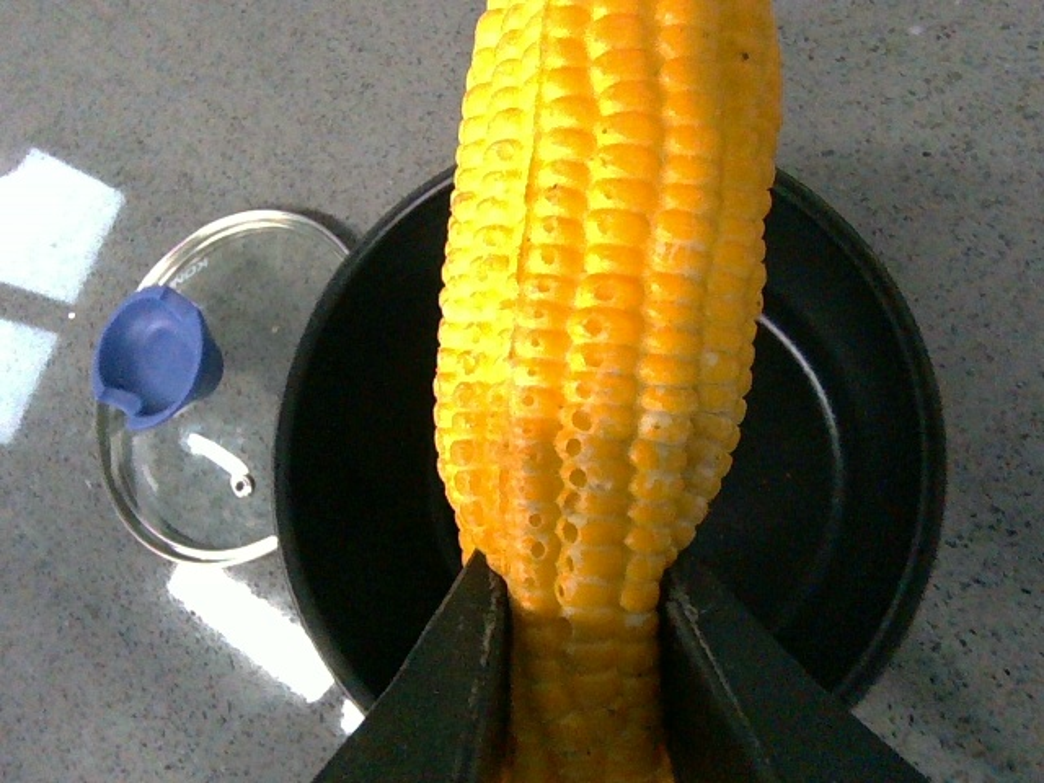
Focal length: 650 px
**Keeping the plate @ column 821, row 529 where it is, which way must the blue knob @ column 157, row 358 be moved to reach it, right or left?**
Right.

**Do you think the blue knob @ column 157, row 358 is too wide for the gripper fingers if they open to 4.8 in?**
No.

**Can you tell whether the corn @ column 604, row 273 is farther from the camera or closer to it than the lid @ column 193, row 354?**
Closer.

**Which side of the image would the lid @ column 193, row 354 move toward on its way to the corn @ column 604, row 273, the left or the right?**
Right.

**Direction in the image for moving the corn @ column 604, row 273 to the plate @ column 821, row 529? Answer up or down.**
Down.

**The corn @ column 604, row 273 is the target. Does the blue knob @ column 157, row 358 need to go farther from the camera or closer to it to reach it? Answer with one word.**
Closer.

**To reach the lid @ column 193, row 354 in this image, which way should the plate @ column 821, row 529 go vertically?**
Up.

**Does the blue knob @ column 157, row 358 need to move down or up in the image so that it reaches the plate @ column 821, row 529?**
Down.

